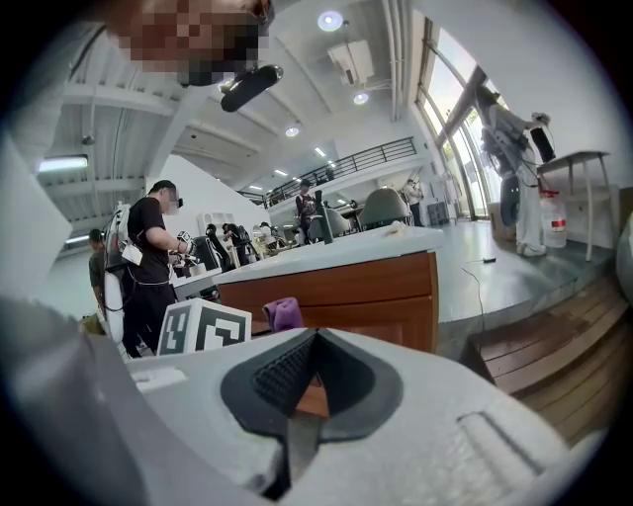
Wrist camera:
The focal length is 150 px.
Q1. How far apart are the spot at column 206, row 180 and the spot at column 250, row 211 in real space, point to point (metres)?
A1. 1.79

Q2. How far apart are the spot at column 251, row 139 and the spot at column 271, row 156 in real space, point to point (metres)?
A2. 1.17

Q3. How far apart are the spot at column 271, row 273 and the spot at column 311, row 297 in real space, point to point (metres)?
A3. 0.11

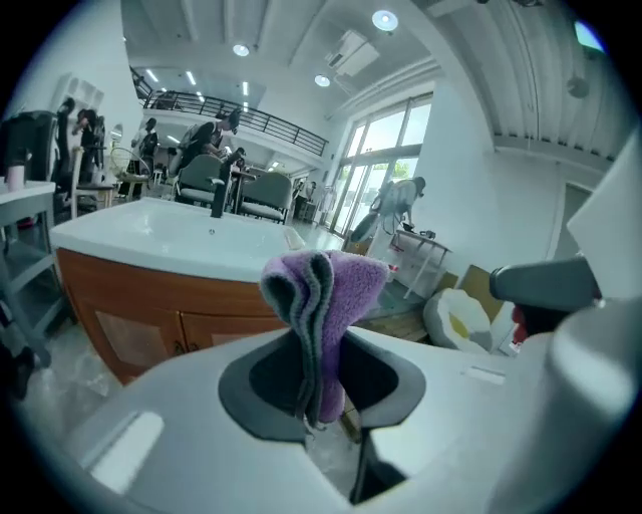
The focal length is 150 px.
Q4. How far apart are the spot at column 359, row 127 and the spot at column 444, row 143 in real space, point to point (metres)?
A4. 4.06

Q5. How far apart are the spot at column 403, row 121 and the spot at column 448, row 223 in real space, point to point (metres)?
A5. 3.31

Q6. How far apart are the spot at column 328, row 271 and the spot at column 215, row 136 in real space, point to point (metres)?
A6. 2.48

